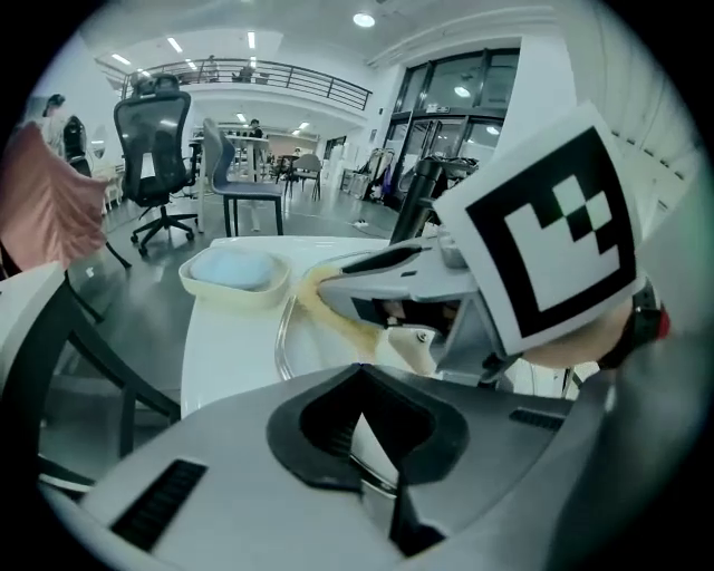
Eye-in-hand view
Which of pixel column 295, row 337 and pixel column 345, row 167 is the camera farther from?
pixel column 345, row 167
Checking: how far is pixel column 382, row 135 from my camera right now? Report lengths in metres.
approx. 3.509 meters
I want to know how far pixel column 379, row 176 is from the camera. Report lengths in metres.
approx. 3.735 meters
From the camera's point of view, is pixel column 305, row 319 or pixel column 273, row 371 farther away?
pixel column 305, row 319
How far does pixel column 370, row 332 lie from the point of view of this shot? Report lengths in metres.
approx. 0.145 meters
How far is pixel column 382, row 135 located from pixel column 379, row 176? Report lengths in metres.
approx. 1.241 meters
